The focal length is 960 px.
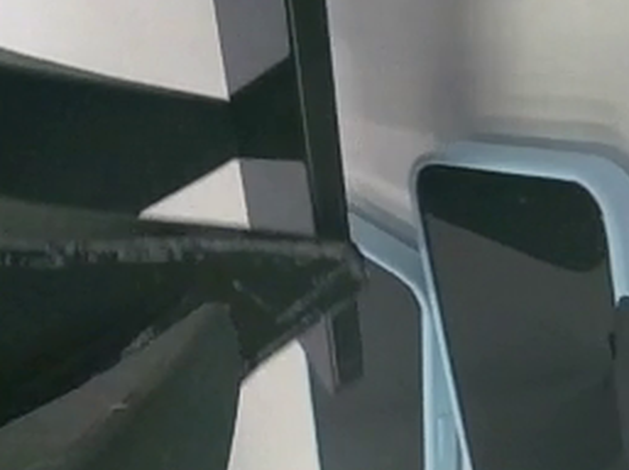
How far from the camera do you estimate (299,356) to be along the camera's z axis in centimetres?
38.5

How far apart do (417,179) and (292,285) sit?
0.070 meters

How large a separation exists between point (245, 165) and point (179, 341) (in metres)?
0.136

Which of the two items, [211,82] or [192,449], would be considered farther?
[211,82]

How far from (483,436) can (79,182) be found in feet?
0.428

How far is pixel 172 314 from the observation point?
7.34 inches

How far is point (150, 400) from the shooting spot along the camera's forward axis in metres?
0.105

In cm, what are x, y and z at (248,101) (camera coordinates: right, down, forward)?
(-1.5, -3.2, 23.4)

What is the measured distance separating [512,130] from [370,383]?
0.118 metres

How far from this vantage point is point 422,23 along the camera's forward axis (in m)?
0.249

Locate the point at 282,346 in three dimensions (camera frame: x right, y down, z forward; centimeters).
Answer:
(-0.6, 2.3, 20.3)

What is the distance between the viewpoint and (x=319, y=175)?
0.197 metres

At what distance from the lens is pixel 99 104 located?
0.246m

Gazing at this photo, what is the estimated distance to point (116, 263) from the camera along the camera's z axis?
0.175 m

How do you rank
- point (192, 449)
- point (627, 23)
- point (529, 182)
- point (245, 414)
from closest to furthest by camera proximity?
point (192, 449) < point (627, 23) < point (529, 182) < point (245, 414)

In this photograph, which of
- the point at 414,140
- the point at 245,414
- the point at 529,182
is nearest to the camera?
the point at 529,182

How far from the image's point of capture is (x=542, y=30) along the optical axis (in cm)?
21.2

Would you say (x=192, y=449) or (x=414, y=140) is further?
(x=414, y=140)

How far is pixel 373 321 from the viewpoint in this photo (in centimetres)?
30.2

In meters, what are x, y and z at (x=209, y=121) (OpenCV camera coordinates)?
(-0.027, -0.030, 0.258)

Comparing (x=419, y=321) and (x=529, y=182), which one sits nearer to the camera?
(x=529, y=182)

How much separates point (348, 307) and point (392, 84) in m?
0.084

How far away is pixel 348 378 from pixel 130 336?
60 mm
